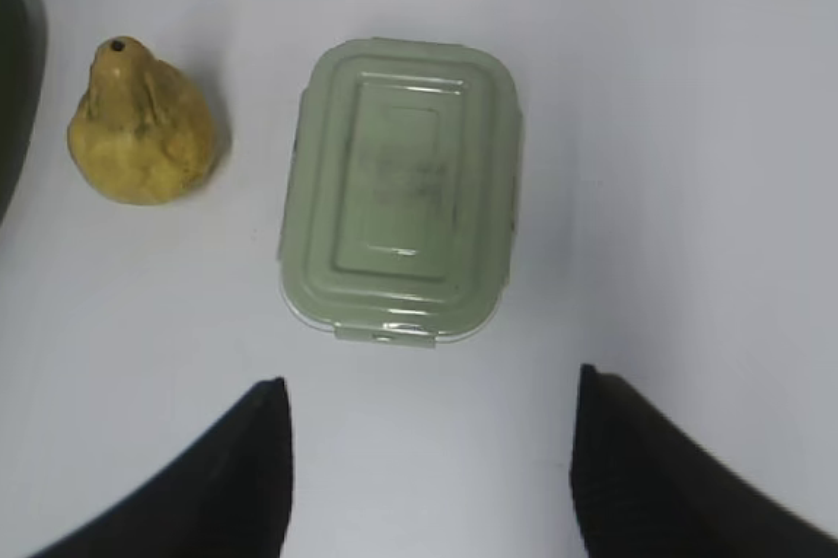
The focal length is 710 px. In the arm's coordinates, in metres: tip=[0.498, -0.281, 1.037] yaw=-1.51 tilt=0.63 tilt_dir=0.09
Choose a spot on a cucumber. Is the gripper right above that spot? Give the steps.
Cucumber: at (3, 79)
Spot straight below the gripper: (437, 423)
Offset right in the image ≈ -0.227 m
Offset up in the image ≈ 0.182 m
Image right, in the arm's axes = (cos(yaw), sin(yaw)) = (cos(-1.51), sin(-1.51)) = (0.061, -0.998)
Image up, in the arm's axes = (-sin(yaw), cos(yaw)) = (0.998, 0.061)
Move = offset right · image right + offset up · image up = -0.227 · (0.061, -0.998) + 0.182 · (0.998, 0.061) = (0.168, 0.238) m
Goal = tip + move = (0.498, -0.281) + (0.168, 0.238) = (0.666, -0.043) m
Length of the move = √(0.168² + 0.238²) = 0.291 m
Lined up (within 0.02 m)? 0.291 ≥ 0.02, so no
